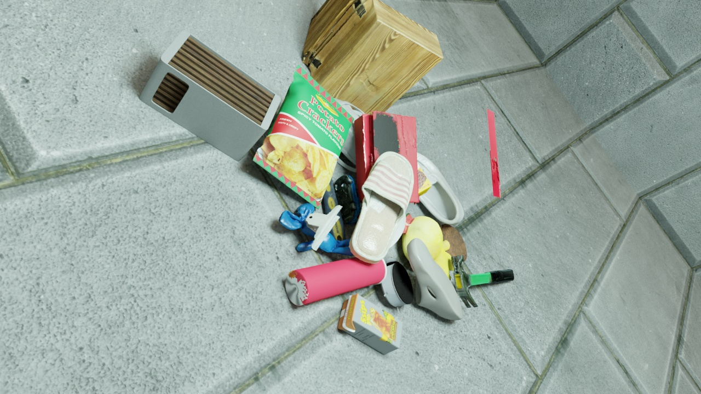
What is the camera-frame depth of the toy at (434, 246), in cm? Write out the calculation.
Edges: (415, 217), (448, 276)
Actual size across the line of sight ≈ 16.7 cm
Apparent size = √((448 − 415)² + (276 − 217)²) = 68 px
Focal length ≈ 500 px
Distance = focal length × actual size / apparent size = 500 × 16.7 / 68 = 122.8 cm
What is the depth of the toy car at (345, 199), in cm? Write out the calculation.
Edges: (341, 176), (354, 224)
Actual size across the line of sight ≈ 11.7 cm
Apparent size = √((354 − 341)² + (224 − 176)²) = 50 px
Distance = focal length × actual size / apparent size = 500 × 11.7 / 50 = 117.0 cm
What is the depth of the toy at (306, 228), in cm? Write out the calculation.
Edges: (304, 203), (347, 255)
Actual size across the line of sight ≈ 14.3 cm
Apparent size = √((347 − 304)² + (255 − 203)²) = 67 px
Distance = focal length × actual size / apparent size = 500 × 14.3 / 67 = 106.7 cm
